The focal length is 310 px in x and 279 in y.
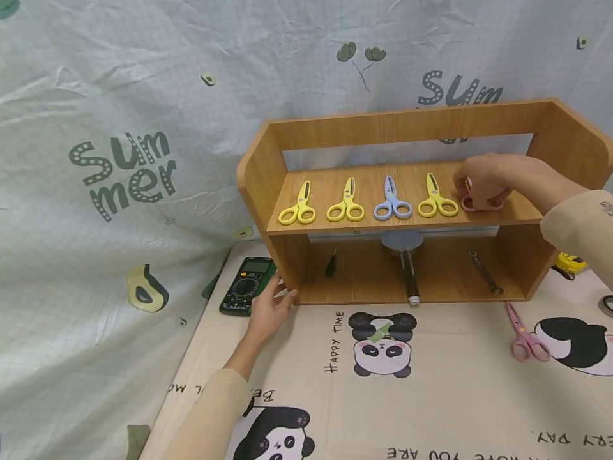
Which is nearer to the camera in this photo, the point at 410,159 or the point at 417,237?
the point at 410,159

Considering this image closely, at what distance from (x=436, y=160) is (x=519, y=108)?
0.163 m

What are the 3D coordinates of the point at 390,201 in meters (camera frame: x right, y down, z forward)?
(0.141, -0.053, 0.498)

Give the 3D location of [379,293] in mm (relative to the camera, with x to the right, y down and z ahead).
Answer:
(161, 154, 654)

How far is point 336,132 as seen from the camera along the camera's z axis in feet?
1.823

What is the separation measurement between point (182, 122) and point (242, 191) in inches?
6.67

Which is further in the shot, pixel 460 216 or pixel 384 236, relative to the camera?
pixel 384 236

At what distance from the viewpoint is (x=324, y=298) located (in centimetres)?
67.7

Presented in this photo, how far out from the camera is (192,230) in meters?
0.670

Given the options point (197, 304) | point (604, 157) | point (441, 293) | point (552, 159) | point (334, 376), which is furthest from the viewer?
point (197, 304)

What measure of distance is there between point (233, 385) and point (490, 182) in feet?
1.527

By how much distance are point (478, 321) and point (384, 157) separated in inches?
16.44

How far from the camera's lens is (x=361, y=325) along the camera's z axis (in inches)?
24.46

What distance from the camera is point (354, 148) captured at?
2.031 feet

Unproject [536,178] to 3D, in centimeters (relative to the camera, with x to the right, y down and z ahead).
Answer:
(24.3, -6.1, 29.5)

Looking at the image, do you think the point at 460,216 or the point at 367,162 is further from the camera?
the point at 367,162

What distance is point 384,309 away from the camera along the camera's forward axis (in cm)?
63.3

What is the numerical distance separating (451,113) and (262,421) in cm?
66.5

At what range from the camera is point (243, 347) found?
52.4cm

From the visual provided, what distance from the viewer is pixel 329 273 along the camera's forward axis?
719mm

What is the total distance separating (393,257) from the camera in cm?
70.3

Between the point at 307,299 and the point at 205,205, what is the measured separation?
0.303m

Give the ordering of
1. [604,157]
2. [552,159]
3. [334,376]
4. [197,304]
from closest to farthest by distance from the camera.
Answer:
[604,157] → [552,159] → [334,376] → [197,304]
